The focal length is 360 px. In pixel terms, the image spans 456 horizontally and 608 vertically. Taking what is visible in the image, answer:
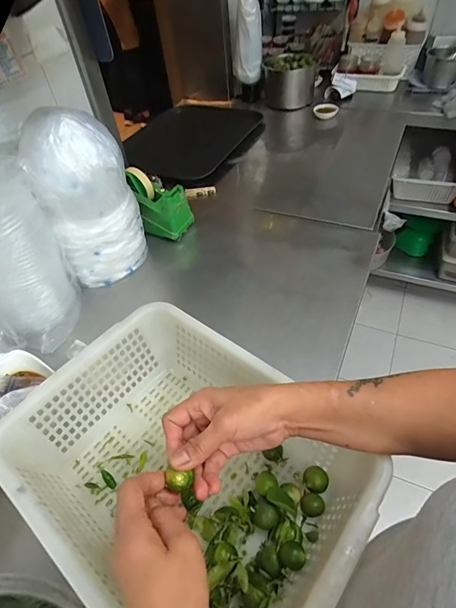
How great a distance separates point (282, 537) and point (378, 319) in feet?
4.911

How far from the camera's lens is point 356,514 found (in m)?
0.314

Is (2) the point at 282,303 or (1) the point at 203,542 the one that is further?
(2) the point at 282,303

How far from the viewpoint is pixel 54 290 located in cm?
59.7

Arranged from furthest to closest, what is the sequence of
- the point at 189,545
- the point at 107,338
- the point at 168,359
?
the point at 168,359 > the point at 107,338 > the point at 189,545

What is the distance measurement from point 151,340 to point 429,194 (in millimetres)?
1305

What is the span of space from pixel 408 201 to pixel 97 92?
1.163 m

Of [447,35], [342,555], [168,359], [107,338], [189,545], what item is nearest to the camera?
[189,545]

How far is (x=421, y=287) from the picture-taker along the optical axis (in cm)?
178.3

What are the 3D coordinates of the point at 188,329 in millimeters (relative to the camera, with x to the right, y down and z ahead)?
(-52, 33, 475)

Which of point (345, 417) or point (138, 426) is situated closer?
point (345, 417)

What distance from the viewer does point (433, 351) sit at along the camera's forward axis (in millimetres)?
1605

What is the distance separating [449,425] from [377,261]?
4.882 feet

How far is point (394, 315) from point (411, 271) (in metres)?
0.220

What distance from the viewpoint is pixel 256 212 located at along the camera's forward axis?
82.3 cm

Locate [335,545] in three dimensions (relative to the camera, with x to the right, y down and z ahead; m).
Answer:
(0.090, 0.202, 0.302)

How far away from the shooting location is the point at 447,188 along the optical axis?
132.1 cm

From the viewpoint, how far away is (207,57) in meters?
1.301

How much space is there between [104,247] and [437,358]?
59.82 inches

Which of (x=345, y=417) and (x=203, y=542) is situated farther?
(x=203, y=542)

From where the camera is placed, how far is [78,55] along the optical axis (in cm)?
70.1

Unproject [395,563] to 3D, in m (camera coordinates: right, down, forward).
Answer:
(0.106, 0.164, 0.229)

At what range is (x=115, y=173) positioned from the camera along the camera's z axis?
581mm
